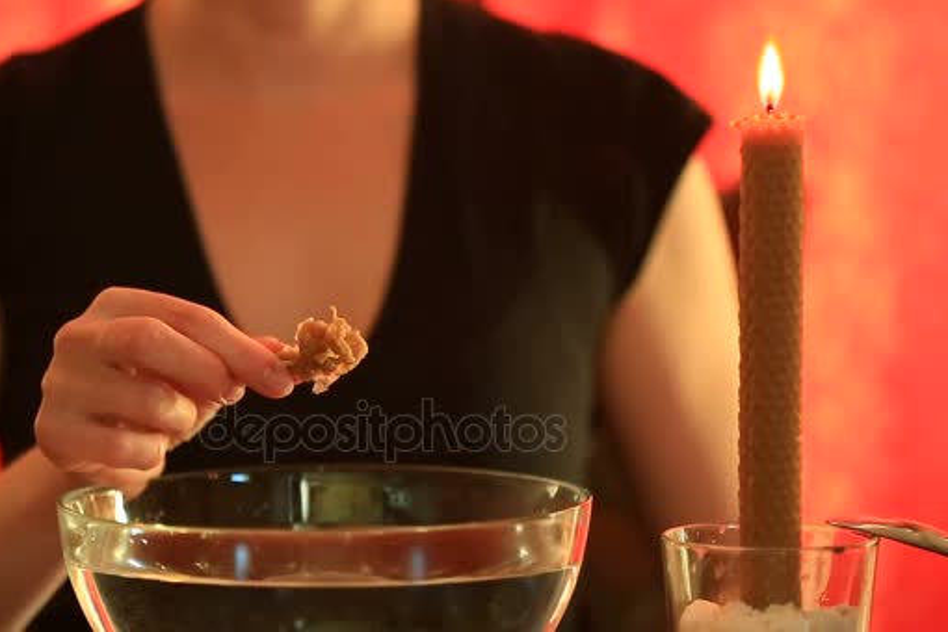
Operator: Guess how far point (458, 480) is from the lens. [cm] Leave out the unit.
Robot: 103.7
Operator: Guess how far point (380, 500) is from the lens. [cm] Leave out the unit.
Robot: 104.2
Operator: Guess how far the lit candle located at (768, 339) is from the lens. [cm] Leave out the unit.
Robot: 76.5
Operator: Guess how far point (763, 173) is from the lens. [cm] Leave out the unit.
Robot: 77.0
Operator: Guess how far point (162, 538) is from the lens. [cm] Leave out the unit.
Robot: 83.6
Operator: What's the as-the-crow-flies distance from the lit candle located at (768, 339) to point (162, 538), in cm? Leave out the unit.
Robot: 24.3
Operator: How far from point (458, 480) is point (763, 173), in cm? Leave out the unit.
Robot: 31.3
